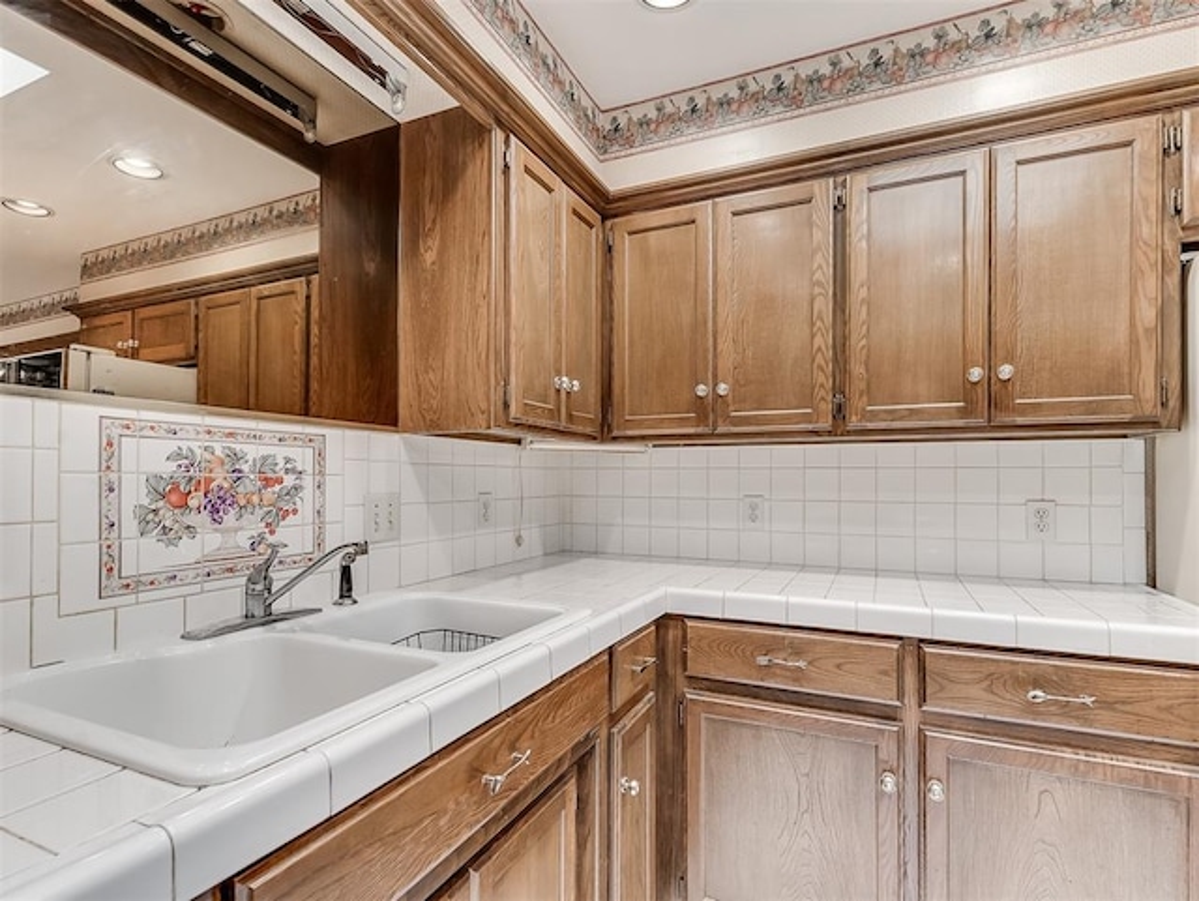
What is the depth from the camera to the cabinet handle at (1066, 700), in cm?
135.1
